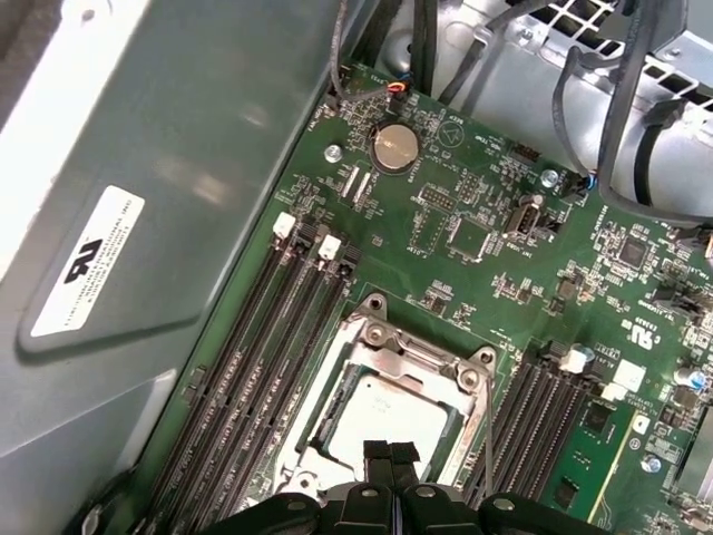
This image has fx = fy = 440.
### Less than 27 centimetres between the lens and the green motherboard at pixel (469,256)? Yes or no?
yes

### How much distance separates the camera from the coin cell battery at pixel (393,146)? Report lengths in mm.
~195 millimetres

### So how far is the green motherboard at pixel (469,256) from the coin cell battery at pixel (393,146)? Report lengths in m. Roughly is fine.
~0.06 metres

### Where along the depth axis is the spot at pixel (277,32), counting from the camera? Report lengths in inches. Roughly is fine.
~5 inches

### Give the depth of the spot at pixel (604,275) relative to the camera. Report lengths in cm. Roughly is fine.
~21 centimetres

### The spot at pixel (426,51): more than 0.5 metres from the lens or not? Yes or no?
no

